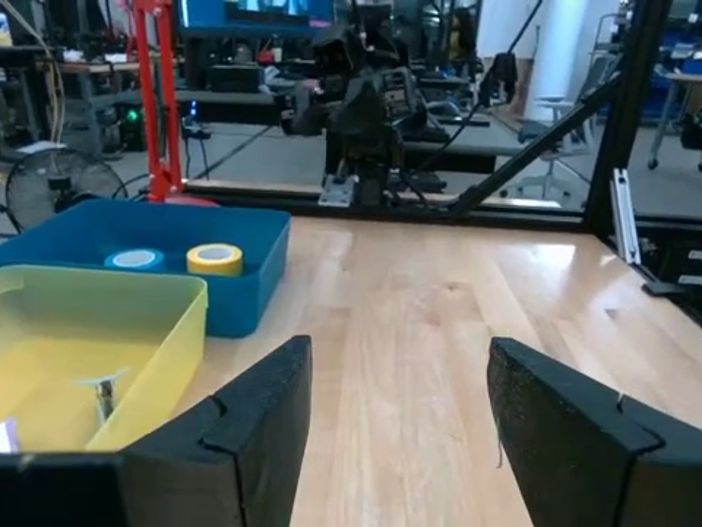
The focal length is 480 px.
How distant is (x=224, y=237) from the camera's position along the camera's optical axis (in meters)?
0.584

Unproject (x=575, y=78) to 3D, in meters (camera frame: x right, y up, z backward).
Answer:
(1.858, 1.531, -3.898)

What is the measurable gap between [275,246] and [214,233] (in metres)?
0.142

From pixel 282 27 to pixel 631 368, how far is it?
1.183 metres

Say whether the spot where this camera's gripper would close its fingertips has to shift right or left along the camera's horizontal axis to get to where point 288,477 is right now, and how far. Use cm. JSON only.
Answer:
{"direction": "left", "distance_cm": 2.2}

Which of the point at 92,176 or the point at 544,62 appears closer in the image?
the point at 92,176

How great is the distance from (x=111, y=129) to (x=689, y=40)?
5.137 metres

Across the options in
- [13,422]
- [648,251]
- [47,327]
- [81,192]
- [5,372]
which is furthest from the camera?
[81,192]

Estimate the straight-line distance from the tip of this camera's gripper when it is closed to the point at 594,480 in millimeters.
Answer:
51

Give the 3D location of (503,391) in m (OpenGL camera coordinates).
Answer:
(0.031, -0.026, -0.095)

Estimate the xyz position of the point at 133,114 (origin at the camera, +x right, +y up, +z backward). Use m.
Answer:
(-2.032, 1.389, -4.431)

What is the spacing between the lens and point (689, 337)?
1.555 ft

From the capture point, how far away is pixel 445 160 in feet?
3.405

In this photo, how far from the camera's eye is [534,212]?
0.772m

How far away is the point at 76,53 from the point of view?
12.695ft

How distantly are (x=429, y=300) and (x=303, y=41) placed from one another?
108.0cm

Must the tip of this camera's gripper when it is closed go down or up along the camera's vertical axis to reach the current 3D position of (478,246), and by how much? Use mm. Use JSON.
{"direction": "up", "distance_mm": 44}

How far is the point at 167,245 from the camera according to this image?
593mm

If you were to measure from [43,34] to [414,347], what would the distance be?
447.9cm

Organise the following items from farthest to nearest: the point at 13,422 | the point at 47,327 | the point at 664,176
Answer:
the point at 664,176 → the point at 47,327 → the point at 13,422

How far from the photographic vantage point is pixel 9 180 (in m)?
2.334

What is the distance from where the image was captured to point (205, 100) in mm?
1053

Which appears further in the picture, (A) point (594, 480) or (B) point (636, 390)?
(B) point (636, 390)

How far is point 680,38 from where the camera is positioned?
157.24 inches

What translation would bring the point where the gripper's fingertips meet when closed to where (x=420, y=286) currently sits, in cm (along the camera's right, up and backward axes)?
(7.0, -0.6, -44.4)

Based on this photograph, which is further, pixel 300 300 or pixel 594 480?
pixel 300 300

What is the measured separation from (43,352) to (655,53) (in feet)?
2.620
